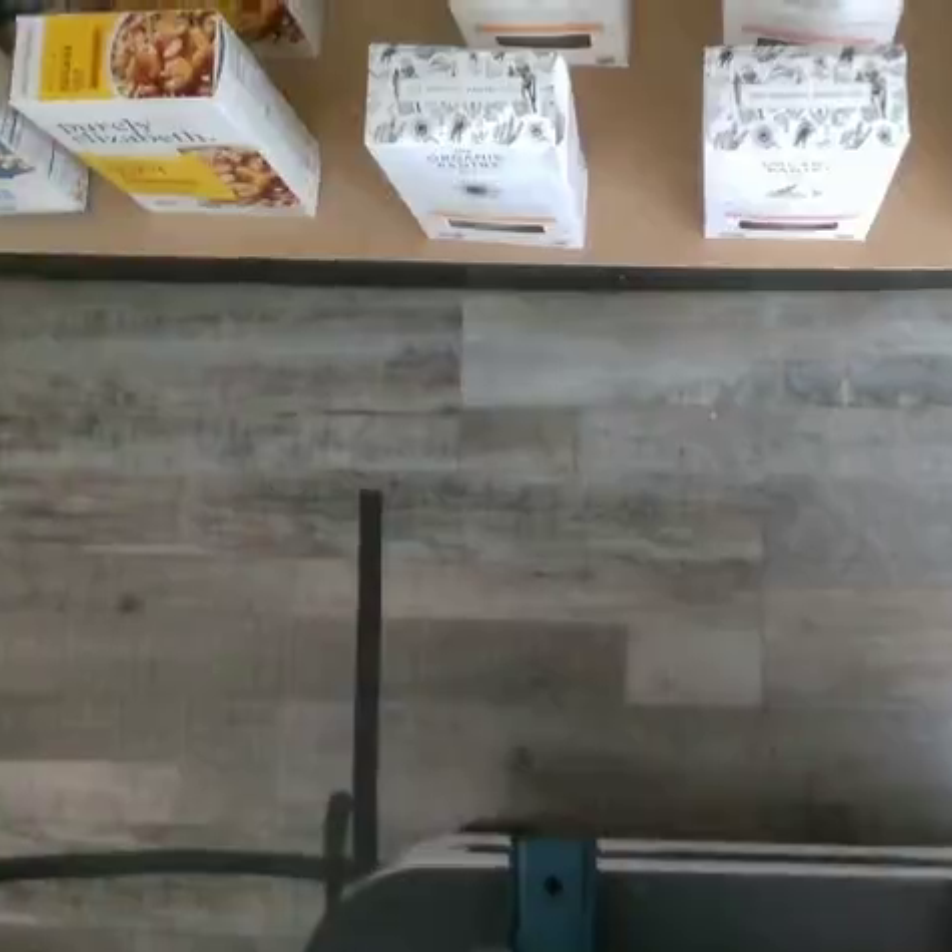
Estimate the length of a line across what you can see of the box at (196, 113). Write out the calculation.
Real span ≈ 17.0 cm
Edges: (25, 113), (291, 113)
Span in the image = 291 - 25 = 266 px
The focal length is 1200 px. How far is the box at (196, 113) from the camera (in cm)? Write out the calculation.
Distance from the camera = focal length * real span / span in the image = 1200 * 17.0 / 266 = 76.7 cm
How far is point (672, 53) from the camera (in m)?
0.92
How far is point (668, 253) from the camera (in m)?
0.91
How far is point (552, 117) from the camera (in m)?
0.73
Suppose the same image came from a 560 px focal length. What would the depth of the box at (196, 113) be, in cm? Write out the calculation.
Distance from the camera = focal length * real span / span in the image = 560 * 17.0 / 266 = 35.8 cm
